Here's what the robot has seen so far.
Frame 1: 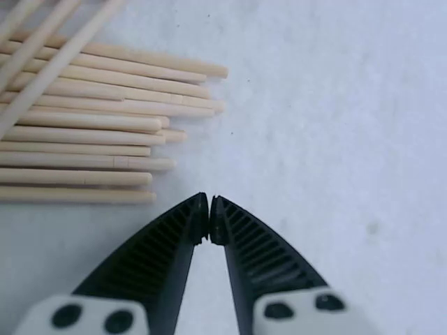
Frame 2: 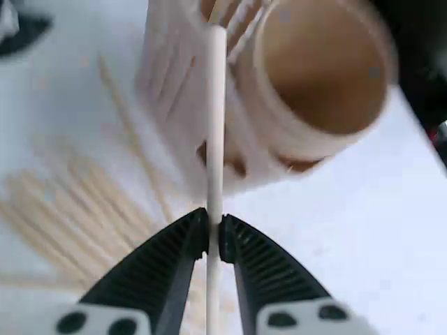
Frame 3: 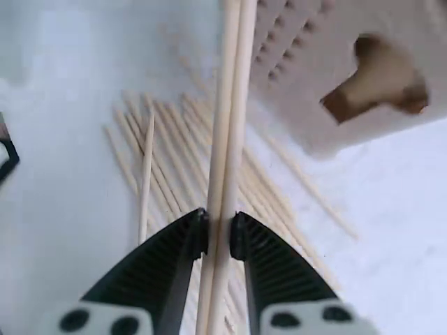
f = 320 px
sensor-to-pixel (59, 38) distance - 247 millimeters
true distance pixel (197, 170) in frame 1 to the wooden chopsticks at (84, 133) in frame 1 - 51 millimeters
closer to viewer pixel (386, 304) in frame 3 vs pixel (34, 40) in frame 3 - pixel (34, 40) in frame 3
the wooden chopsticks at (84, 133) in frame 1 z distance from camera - 130 millimeters
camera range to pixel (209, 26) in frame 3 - 285 millimeters
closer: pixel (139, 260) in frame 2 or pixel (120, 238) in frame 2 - pixel (139, 260) in frame 2
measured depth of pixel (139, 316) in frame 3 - 72 millimeters
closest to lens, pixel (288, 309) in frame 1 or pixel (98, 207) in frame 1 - pixel (288, 309) in frame 1
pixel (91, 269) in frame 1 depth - 133 millimeters
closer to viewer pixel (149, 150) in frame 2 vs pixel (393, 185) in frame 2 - pixel (149, 150) in frame 2
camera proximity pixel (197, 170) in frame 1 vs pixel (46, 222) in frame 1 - pixel (46, 222) in frame 1
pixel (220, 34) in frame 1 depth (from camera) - 163 millimeters
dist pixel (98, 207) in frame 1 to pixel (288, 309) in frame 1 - 93 millimeters
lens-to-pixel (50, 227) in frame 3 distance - 224 millimeters
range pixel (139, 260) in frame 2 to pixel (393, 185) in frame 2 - 395 millimeters
